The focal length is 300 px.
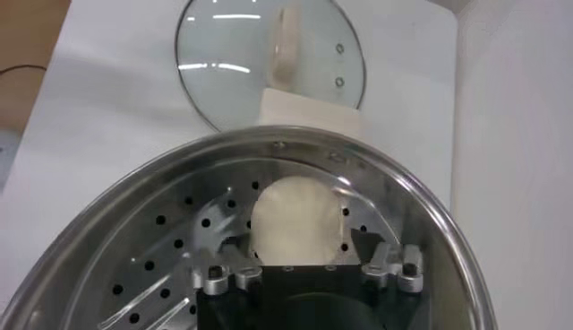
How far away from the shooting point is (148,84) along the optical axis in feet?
1.255

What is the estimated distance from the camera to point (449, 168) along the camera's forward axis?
0.489 m

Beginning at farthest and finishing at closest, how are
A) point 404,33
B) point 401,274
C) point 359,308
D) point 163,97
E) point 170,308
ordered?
point 404,33 → point 163,97 → point 170,308 → point 401,274 → point 359,308

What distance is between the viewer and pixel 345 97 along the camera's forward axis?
45.0 cm

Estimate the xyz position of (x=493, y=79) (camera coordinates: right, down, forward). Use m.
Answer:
(0.327, -0.145, 0.465)

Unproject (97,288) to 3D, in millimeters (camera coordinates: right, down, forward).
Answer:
(-131, 80, 200)

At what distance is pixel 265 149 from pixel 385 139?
11.60 inches

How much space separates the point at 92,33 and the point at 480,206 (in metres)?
0.595

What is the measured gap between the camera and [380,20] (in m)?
0.501

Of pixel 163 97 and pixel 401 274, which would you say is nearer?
pixel 401 274

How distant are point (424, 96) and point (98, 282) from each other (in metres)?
0.511

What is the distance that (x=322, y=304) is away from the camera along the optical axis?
13.3 cm

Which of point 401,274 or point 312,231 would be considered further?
point 312,231

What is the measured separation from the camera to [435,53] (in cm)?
52.1

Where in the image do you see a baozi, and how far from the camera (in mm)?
(295, 220), 228 mm

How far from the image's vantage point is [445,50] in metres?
0.529

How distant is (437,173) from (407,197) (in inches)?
11.97

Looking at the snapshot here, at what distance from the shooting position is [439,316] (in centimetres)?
23.7
